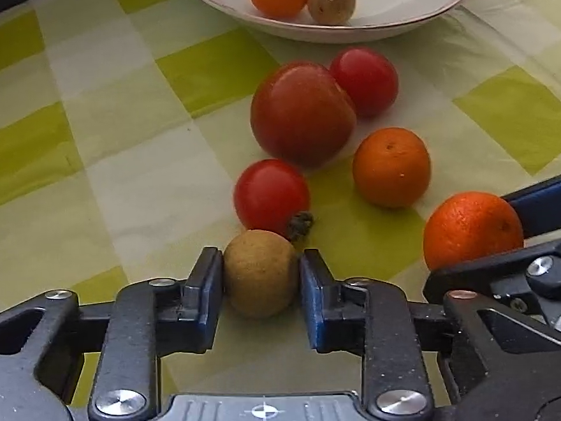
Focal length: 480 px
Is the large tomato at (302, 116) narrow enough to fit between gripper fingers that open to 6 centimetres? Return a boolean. true
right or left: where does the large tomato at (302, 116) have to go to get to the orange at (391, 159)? right
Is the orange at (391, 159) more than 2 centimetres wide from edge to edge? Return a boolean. true
